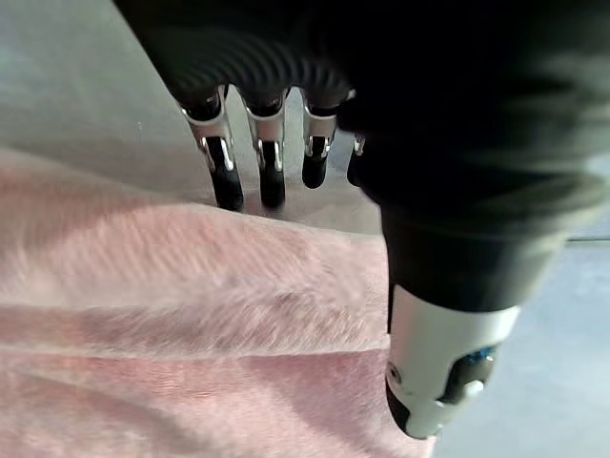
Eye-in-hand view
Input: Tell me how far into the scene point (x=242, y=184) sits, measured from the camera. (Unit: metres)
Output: The camera is 0.187 m from point (x=242, y=184).
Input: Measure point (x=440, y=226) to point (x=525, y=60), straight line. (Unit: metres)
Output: That's roughly 0.027 m.
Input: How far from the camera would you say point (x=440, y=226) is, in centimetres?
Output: Close to 5.5 cm.
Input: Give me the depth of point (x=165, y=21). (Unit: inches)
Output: The depth is 2.4 in.
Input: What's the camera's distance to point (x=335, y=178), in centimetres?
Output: I'd say 20.0 cm.
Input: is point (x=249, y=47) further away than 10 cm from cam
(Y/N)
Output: N.
